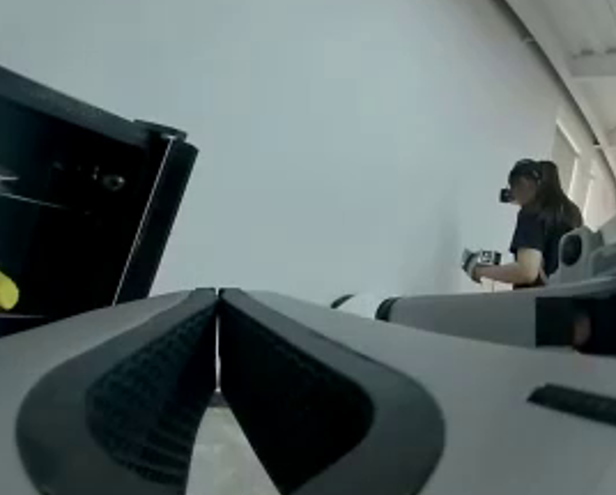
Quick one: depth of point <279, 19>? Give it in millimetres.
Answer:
1117mm
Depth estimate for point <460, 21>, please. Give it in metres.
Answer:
1.756m
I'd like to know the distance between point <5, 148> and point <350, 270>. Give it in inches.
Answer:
58.0in
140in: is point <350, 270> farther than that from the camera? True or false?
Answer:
false
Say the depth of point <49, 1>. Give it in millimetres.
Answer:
654mm
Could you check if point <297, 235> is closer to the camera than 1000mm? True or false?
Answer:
false
